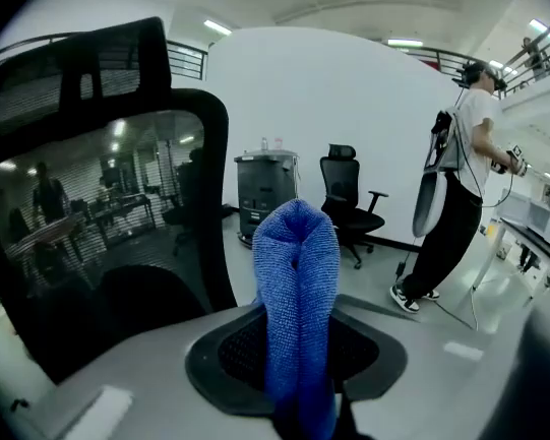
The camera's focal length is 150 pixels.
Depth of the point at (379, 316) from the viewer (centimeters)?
6.4 cm or so.
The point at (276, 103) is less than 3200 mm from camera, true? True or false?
True
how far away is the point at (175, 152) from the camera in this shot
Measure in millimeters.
Maybe 186 mm.
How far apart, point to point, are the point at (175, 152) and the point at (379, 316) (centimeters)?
~27.1 cm
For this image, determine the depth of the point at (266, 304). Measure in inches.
Somewhere near 3.4 in.
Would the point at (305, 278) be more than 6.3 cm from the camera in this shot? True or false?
True
